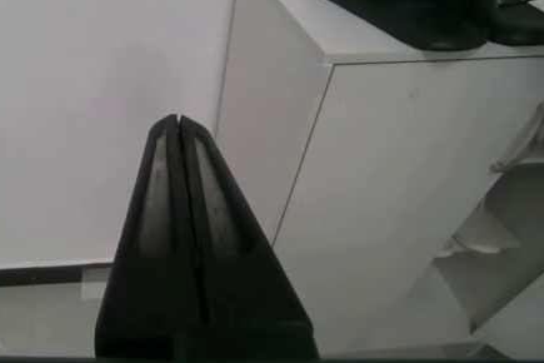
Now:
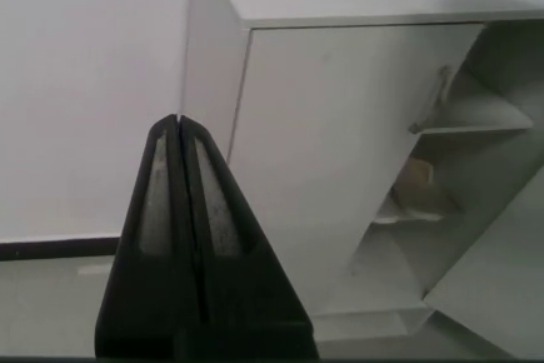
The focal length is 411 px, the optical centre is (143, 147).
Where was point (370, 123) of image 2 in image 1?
[449, 162]
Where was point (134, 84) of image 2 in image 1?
[165, 106]
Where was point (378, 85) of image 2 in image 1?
[465, 123]
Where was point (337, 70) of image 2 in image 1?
[422, 108]
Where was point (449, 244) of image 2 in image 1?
[504, 277]
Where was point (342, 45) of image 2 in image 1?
[433, 81]
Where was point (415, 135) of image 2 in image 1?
[497, 174]
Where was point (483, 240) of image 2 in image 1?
out of view
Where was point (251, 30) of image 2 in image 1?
[334, 66]
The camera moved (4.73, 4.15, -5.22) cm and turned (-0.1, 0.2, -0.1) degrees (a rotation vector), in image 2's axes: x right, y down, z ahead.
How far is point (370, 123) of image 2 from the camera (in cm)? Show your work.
Match in image 1: (449, 162)
Lens distortion: small
Corrected for the turn = (449, 162) rotated by (0.1, -0.2, 0.1) degrees = (447, 162)
Shift in x = 447 − 370 = 77 px
Pixels from centre = 447 − 143 = 304 px
Depth = (focal length × move right − pixels from centre × move ahead) ÷ shift = (411 × 4.73 − 304 × (-5.22)) ÷ 77 = (1944.03 − (-1586.88)) ÷ 77 = 3530.91 ÷ 77 = 45.9 cm
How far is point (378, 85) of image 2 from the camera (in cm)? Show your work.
Match in image 1: (465, 123)
Lens distortion: small
Corrected for the turn = (465, 123) rotated by (0.1, -0.2, 0.1) degrees = (463, 123)
Shift in x = 463 − 378 = 85 px
Pixels from centre = 463 − 143 = 320 px
Depth = (focal length × move right − pixels from centre × move ahead) ÷ shift = (411 × 4.73 − 320 × (-5.22)) ÷ 85 = (1944.03 − (-1670.4)) ÷ 85 = 3614.43 ÷ 85 = 42.5 cm
